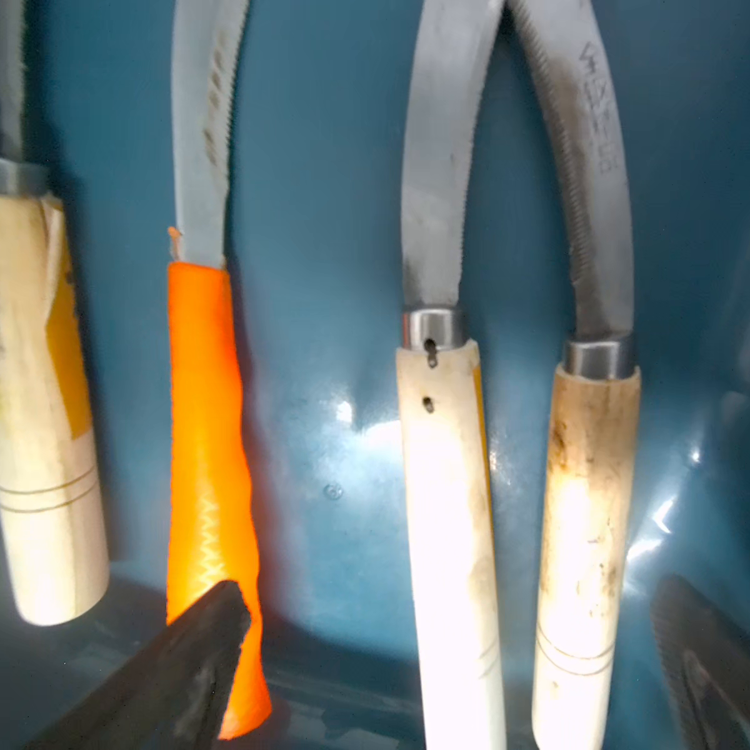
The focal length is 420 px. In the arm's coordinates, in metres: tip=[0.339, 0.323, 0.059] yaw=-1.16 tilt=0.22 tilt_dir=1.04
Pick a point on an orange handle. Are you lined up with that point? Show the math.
Orange handle: pixel (215, 545)
Where the gripper would land: (444, 572)
Offset right in the image ~ -0.067 m
Offset up in the image ~ -0.004 m
Image right, in the arm's axes = (cos(yaw), sin(yaw)) = (cos(-1.16), sin(-1.16)) = (0.399, -0.917)
Image up, in the arm's axes = (-sin(yaw), cos(yaw)) = (0.917, 0.399)
Move = offset right * image right + offset up * image up = -0.067 * (0.399, -0.917) + (-0.004) * (0.917, 0.399) = (-0.030, 0.060) m
New position = tip + move = (0.339, 0.323) + (-0.030, 0.060) = (0.309, 0.383) m
Length of the move = sqrt((-0.030)**2 + 0.060**2) = 0.067 m
Lined up (within 0.02 m)? 0.067 >= 0.02, so no
